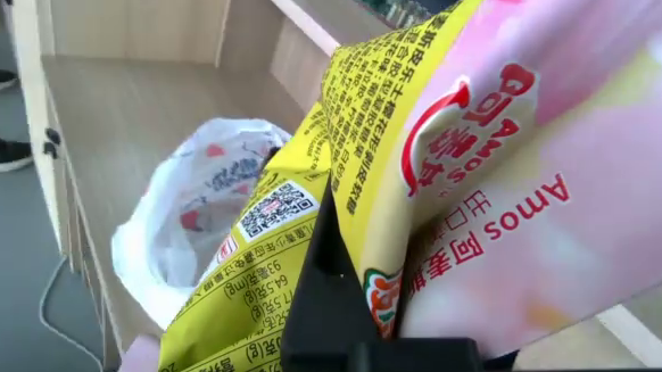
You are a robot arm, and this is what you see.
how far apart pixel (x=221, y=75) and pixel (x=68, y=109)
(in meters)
Approximately 0.309 m.

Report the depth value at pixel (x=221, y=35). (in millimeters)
About 825 mm from the camera.

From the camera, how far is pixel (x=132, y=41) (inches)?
Approximately 29.4 in.

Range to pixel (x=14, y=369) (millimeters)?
About 893 mm.

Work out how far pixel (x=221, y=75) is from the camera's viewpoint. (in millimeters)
Looks like 824 mm.

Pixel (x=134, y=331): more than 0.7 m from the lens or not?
Nope.

